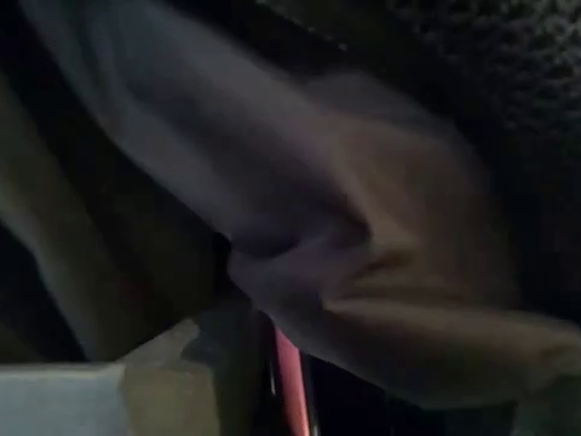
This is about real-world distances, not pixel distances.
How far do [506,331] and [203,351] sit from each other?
0.051 metres

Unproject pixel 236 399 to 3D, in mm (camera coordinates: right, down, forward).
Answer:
(-9, 30, 65)

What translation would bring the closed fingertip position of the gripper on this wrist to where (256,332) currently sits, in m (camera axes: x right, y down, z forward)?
(-0.022, 0.004, -0.031)

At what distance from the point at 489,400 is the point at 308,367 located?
0.038m

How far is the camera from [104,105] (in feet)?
0.253

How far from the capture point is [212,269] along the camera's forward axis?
88 mm

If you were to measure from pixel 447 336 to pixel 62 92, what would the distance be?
8.7cm

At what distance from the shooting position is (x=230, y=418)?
0.063 metres

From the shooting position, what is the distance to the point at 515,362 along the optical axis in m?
0.059

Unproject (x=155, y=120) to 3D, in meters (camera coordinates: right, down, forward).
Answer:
(-0.026, -0.019, 0.076)

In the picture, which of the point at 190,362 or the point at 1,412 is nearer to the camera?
the point at 1,412

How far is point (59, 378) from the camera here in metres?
0.035

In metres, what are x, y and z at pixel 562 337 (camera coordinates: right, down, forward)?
(0.044, 0.019, 0.061)

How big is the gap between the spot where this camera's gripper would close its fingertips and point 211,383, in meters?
0.060

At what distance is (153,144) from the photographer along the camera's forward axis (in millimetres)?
77

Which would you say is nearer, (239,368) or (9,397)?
(9,397)

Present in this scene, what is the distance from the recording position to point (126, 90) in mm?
75

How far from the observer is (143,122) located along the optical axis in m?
0.077

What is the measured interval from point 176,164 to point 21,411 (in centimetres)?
5.0

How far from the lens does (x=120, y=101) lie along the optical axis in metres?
0.076

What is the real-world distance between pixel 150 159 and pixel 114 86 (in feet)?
0.049

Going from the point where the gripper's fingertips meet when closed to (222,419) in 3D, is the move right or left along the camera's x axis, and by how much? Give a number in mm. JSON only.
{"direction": "left", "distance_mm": 25}
